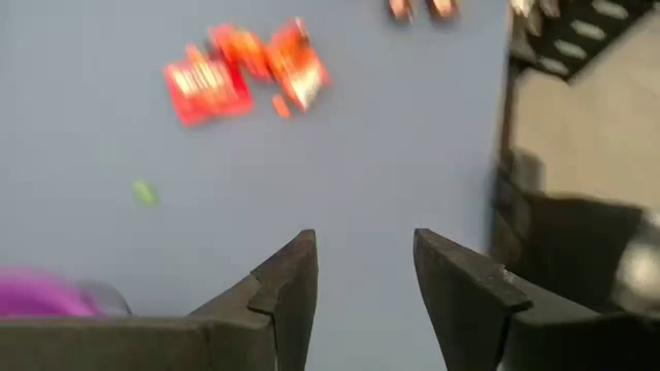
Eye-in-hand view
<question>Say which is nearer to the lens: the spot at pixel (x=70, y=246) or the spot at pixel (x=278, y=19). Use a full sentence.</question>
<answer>Comparing the spot at pixel (x=70, y=246) with the spot at pixel (x=278, y=19), the nearer to the camera is the spot at pixel (x=70, y=246).</answer>
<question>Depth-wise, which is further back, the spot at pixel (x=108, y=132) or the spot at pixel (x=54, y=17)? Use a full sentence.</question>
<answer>Out of the spot at pixel (x=108, y=132) and the spot at pixel (x=54, y=17), the one further from the camera is the spot at pixel (x=54, y=17).</answer>
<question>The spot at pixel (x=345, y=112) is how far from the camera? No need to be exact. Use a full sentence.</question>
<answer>From where the picture was taken, the spot at pixel (x=345, y=112) is about 0.40 m away.</answer>
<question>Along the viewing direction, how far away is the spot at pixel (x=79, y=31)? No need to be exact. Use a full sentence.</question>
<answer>The spot at pixel (x=79, y=31) is at a depth of 0.41 m.</answer>
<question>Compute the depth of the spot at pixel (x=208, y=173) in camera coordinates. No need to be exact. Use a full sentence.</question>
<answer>Along the camera's viewing axis, the spot at pixel (x=208, y=173) is 0.35 m out.</answer>
